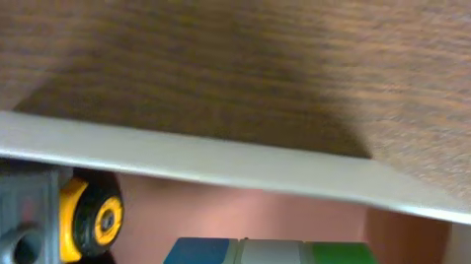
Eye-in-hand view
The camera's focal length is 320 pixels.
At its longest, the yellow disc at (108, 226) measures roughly 2.3 cm.
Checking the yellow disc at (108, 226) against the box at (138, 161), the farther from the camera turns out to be the yellow disc.
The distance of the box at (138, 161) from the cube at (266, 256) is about 4.3 cm.
